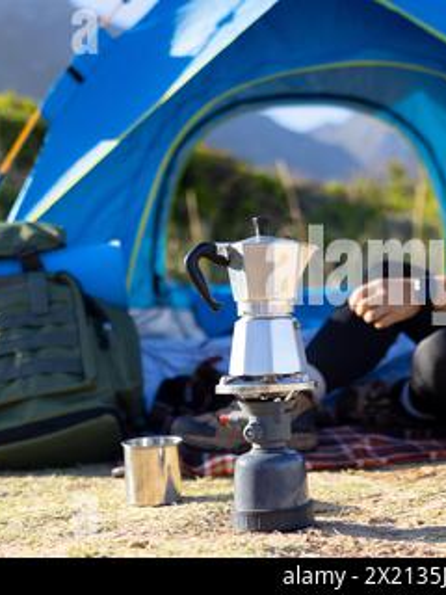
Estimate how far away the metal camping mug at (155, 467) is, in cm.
178.2
